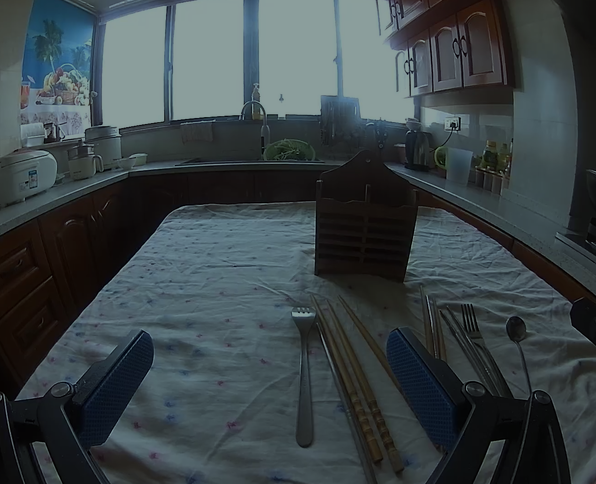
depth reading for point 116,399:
6.7 cm
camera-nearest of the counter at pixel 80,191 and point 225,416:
point 225,416
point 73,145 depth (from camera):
137.9 cm
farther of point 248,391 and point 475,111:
point 475,111
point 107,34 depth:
152.1 cm
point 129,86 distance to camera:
175.5 cm
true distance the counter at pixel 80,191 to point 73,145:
87.1 cm
